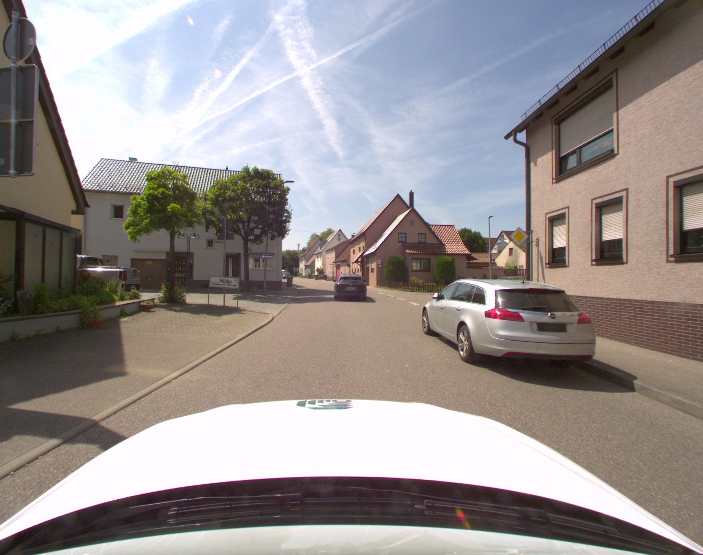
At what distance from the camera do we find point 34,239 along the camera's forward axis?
7.13 m

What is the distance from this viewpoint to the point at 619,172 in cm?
793

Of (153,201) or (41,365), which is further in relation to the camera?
(153,201)

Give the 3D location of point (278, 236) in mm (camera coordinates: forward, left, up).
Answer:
(21535, 4810, 2656)

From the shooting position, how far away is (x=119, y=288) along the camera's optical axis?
1126cm

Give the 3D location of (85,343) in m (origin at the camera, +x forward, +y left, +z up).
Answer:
(6.18, 5.25, -1.29)

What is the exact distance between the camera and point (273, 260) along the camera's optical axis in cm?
2548

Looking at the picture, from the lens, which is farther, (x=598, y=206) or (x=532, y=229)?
(x=532, y=229)

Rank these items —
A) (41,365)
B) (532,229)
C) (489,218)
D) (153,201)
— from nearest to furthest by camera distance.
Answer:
1. (41,365)
2. (532,229)
3. (153,201)
4. (489,218)

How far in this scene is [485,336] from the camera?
18.6ft

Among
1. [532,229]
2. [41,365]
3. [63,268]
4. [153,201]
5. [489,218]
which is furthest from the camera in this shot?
[489,218]

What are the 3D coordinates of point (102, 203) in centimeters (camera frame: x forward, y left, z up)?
(2109, 1676, 488)

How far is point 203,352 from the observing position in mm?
6259

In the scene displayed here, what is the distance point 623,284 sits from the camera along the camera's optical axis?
7816 mm

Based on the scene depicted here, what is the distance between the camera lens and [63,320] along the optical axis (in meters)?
6.96

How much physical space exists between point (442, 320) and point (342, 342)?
7.26 ft

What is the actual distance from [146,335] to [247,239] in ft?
50.8

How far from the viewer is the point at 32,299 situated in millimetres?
6564

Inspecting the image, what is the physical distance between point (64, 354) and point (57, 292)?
12.4 ft

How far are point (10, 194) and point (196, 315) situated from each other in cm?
574

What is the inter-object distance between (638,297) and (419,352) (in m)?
4.63

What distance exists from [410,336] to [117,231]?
72.6 ft

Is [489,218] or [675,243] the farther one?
[489,218]
